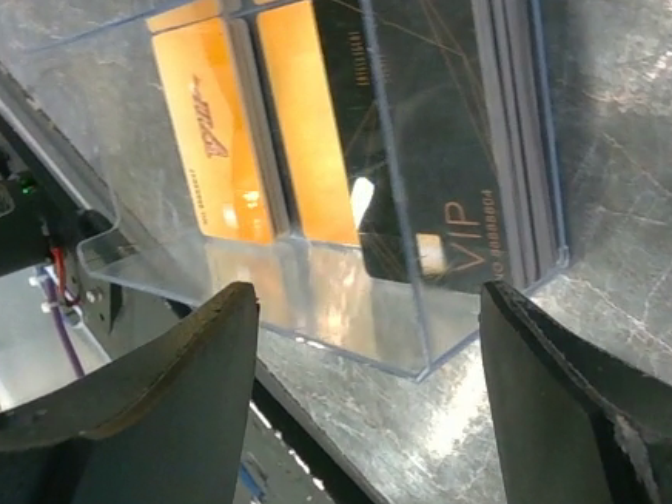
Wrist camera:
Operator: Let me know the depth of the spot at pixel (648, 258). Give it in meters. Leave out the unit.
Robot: 0.164
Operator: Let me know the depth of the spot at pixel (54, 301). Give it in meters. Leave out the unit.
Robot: 0.557
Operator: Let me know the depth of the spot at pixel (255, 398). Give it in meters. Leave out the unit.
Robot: 0.362
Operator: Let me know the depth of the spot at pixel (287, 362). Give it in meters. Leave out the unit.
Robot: 0.319
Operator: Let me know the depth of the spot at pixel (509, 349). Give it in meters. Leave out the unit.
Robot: 0.115
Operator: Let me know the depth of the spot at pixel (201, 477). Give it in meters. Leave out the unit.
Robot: 0.102
